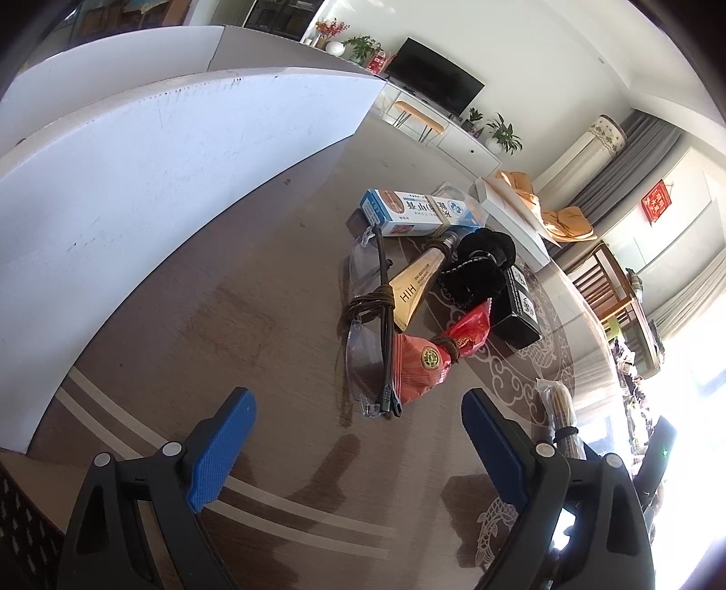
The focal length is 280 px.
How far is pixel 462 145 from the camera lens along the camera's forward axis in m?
2.262

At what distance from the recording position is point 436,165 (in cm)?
48.4

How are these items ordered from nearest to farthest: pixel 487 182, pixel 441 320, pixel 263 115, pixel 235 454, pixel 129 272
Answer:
1. pixel 235 454
2. pixel 129 272
3. pixel 263 115
4. pixel 441 320
5. pixel 487 182

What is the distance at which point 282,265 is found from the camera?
18.2cm

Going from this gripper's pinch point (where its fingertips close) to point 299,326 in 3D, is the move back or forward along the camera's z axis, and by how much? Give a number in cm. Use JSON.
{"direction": "forward", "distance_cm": 3.5}

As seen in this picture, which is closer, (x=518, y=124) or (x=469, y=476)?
(x=469, y=476)

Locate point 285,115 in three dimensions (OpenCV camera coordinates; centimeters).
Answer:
(-4.9, -14.0, 15.4)

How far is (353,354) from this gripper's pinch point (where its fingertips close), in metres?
0.044

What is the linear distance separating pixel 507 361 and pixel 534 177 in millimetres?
3097

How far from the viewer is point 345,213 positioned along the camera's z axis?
24.5cm

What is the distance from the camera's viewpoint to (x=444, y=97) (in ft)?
6.734

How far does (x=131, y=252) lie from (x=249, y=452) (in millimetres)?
114

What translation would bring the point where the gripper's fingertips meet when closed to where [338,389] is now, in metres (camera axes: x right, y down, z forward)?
(-0.009, 0.007, 0.026)

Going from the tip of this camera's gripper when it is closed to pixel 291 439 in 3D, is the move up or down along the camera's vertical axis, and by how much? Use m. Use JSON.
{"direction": "down", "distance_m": 0.027}

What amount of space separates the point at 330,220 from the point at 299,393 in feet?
0.491

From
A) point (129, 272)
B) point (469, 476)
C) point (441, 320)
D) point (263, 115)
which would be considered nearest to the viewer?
point (129, 272)

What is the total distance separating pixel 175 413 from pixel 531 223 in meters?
0.723

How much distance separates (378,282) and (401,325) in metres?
0.036

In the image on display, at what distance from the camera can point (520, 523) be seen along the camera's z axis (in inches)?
1.72

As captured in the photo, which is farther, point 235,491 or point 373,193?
point 373,193

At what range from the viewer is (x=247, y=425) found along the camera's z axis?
0.100m

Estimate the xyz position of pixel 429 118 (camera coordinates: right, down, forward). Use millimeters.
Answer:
(687, -1834, 2058)

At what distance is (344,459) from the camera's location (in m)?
0.137

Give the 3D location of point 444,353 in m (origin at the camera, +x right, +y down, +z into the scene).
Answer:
(0.057, 0.024, 0.174)

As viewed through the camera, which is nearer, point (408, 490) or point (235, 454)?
point (235, 454)

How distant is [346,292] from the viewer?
197 mm

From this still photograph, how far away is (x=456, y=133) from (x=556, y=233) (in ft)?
4.494
